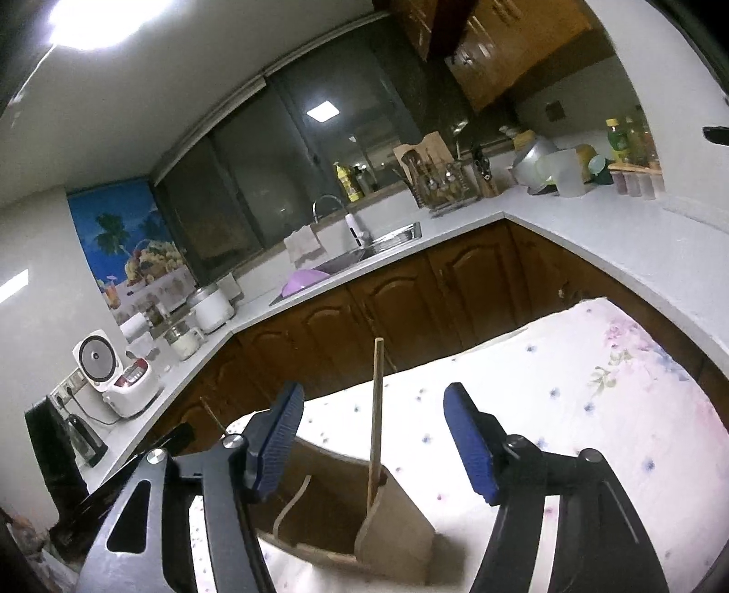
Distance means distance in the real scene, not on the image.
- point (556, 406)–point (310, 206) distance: 5.9 ft.
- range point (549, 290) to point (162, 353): 6.6 ft.
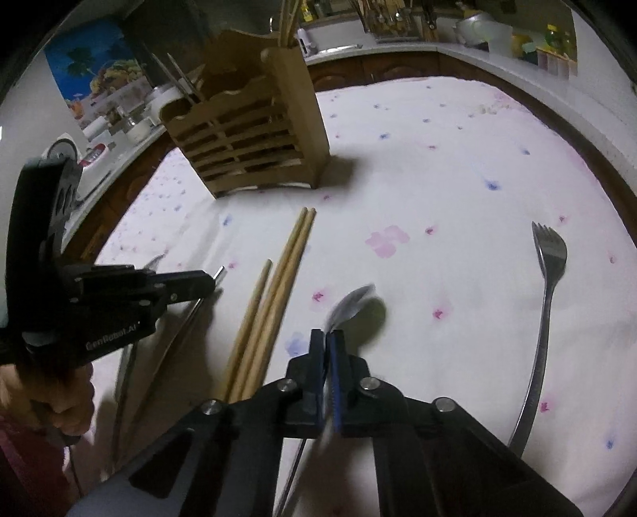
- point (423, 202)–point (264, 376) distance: 0.5 ft.
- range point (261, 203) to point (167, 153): 4.2 ft.
